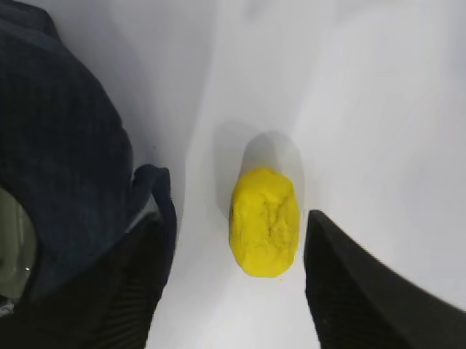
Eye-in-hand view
What left-right shift would put the TCP in line with the lemon near [266, 219]? Roughly is fine. Answer in a sentence.

To line the gripper up with the lemon near [266, 219], it needs to move 2 cm to the right.

If the hand keeps moving straight where it points, how far until the fingertips are level with the lemon near [266, 219]? Roughly is fine. Answer in a sentence.

Along the gripper's pointing direction, the lemon near [266, 219] lies ahead of the fingertips by 9 cm.

